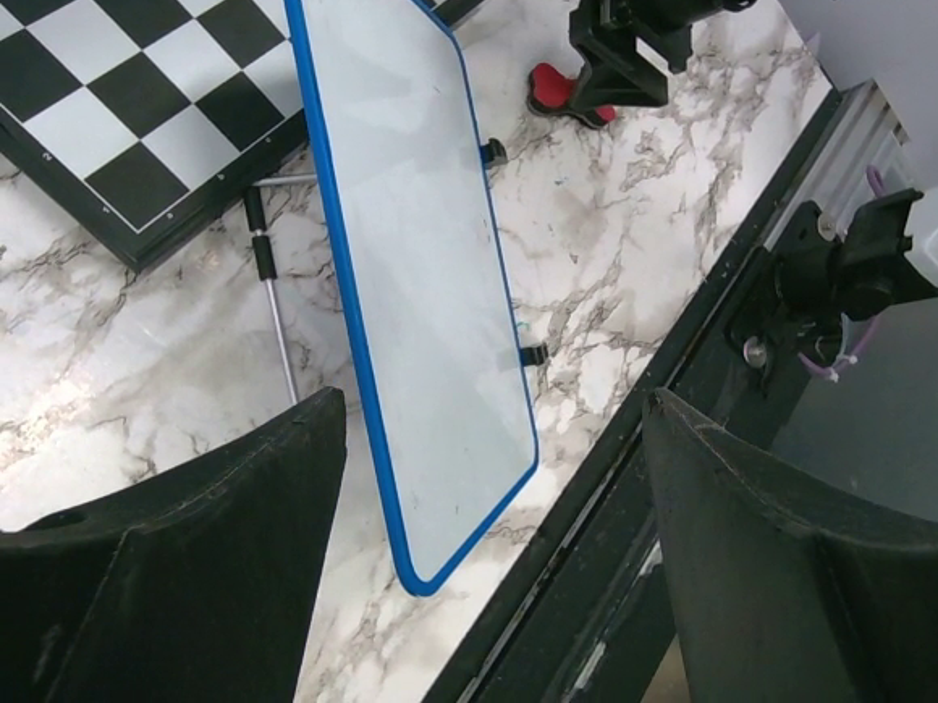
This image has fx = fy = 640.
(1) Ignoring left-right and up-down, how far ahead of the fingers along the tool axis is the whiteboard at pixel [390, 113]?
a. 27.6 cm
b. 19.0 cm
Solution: b. 19.0 cm
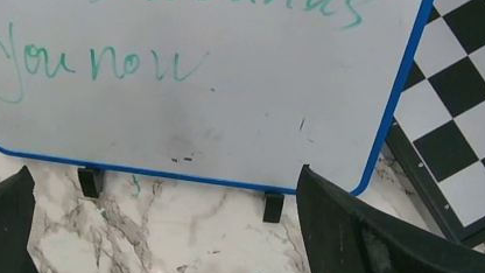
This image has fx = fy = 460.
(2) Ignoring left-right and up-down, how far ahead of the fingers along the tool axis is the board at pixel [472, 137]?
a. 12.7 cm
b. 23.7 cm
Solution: a. 12.7 cm
